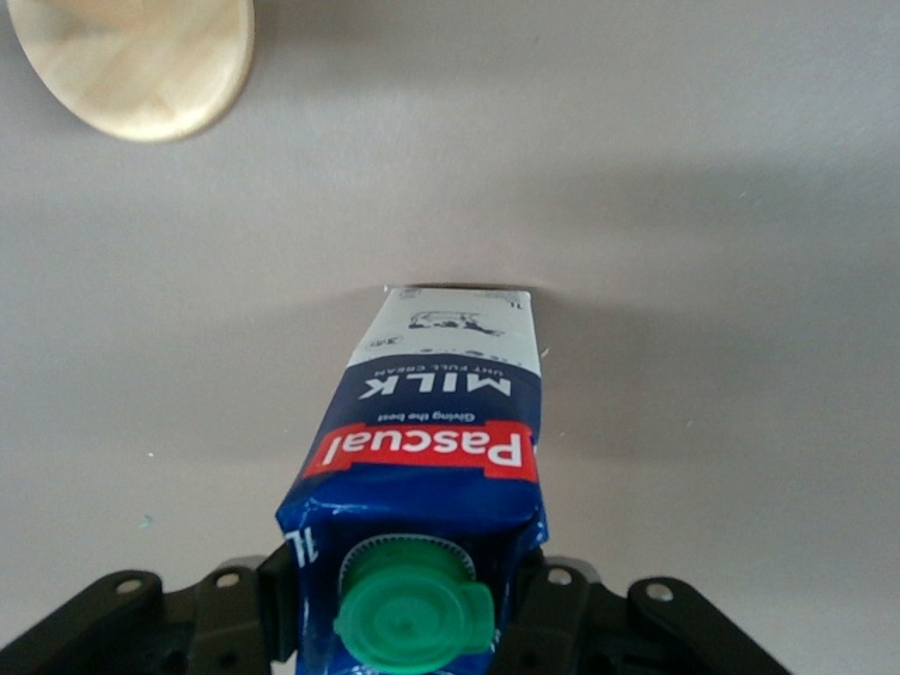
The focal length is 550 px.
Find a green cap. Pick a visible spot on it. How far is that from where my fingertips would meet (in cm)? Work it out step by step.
Where the fingertips would meet: pixel (420, 549), depth: about 16.4 cm
Green cap: pixel (415, 619), depth: about 11.7 cm
Ahead = object depth - fingertip depth = 11.7 - 16.4 = -4.7 cm
Right of the fingertips: about 0.2 cm
Down from the fingertips: about -0.2 cm
Distance = sqrt(ahead^2 + right^2 + down^2) = sqrt((-4.7)^2 + 0.2^2 + (-0.2)^2) = 4.7 cm
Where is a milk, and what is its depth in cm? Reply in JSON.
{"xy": [435, 435], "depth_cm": 14.2}
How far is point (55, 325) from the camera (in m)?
0.347
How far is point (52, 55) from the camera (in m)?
0.284
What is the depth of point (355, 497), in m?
0.121
